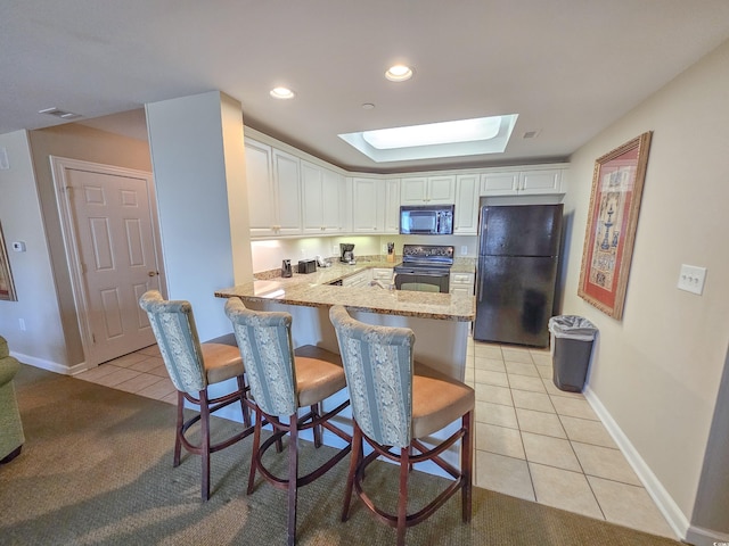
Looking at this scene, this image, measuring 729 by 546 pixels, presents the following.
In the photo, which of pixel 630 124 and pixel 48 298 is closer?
pixel 630 124

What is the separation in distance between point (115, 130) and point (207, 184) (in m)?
1.95

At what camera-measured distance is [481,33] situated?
1.31 meters

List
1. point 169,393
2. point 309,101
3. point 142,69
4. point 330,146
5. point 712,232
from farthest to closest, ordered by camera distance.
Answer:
point 330,146 > point 169,393 > point 309,101 > point 142,69 > point 712,232

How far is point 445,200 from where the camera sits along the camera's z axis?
403cm

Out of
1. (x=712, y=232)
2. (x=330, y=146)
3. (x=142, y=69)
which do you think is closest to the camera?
(x=712, y=232)

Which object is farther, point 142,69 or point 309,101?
point 309,101

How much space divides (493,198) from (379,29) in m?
3.26

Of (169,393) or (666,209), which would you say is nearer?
(666,209)

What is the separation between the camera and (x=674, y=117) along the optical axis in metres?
1.69

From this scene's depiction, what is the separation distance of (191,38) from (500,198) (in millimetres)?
3762

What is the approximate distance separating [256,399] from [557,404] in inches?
94.6

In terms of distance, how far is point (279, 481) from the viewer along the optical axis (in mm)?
1451

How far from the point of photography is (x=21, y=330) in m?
3.13

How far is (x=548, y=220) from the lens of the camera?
3217 millimetres

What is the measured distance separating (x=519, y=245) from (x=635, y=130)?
1.41m

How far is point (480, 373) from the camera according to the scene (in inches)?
116

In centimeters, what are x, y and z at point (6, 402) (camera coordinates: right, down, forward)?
(-216, 78, 180)

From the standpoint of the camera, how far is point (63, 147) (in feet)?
9.12

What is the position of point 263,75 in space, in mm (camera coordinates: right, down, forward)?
(-572, -1121, 1694)

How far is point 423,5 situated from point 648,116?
1.80 meters

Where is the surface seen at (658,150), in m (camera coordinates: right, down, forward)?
(1.79, -0.74, 1.82)

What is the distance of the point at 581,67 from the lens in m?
1.58
